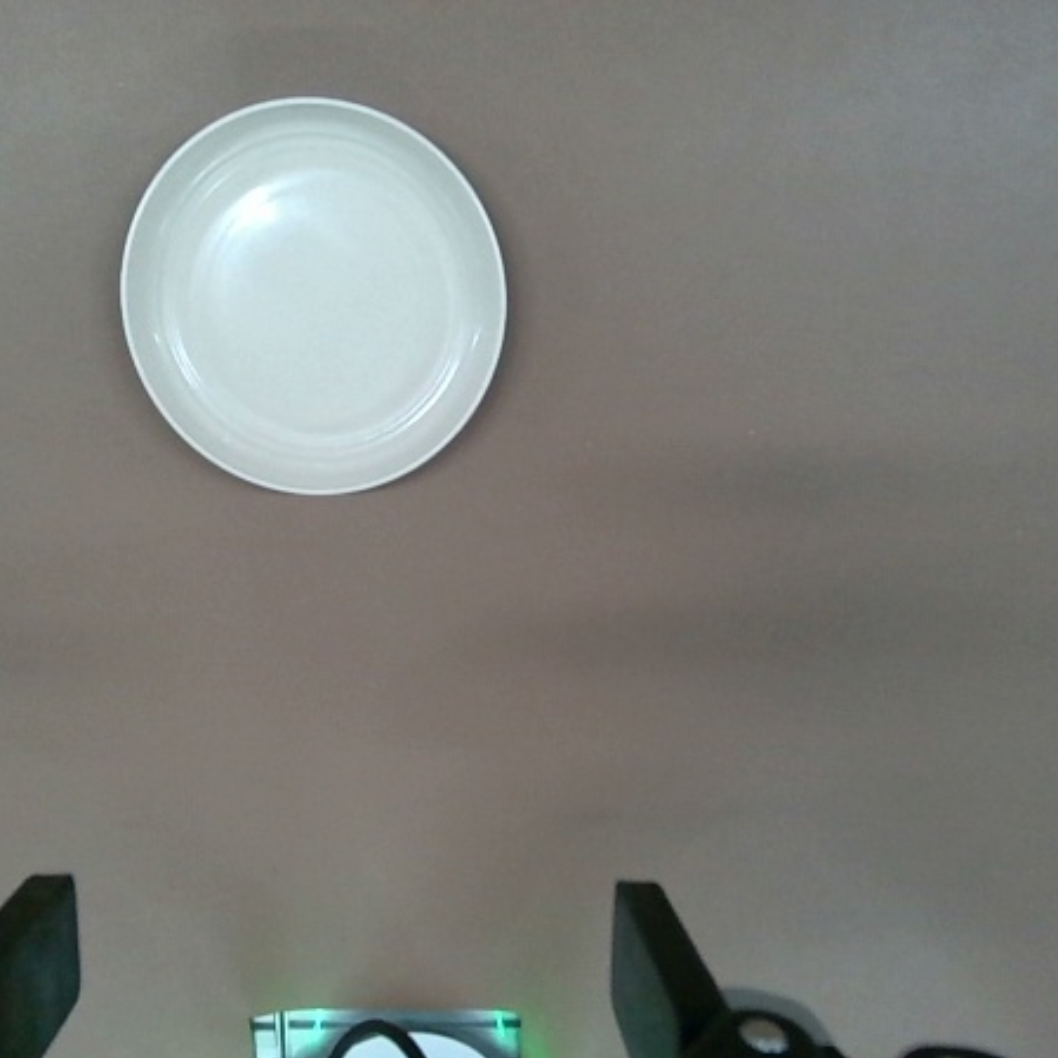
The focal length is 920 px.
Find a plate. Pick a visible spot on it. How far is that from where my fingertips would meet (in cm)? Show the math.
Where the fingertips would meet: at (353, 901), depth ~ 16.4 cm
Plate: at (316, 283), depth ~ 48.5 cm
Forward = object depth - fingertip depth = 48.5 - 16.4 = 32.1 cm
Right of the fingertips ~ -4.1 cm
Down from the fingertips ~ -21.2 cm
Distance = sqrt(forward**2 + right**2 + down**2) = sqrt(32.1**2 + (-4.1)**2 + (-21.2)**2) = 38.7 cm
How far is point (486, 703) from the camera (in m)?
0.577
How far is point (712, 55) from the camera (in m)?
0.456
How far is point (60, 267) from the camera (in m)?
0.486
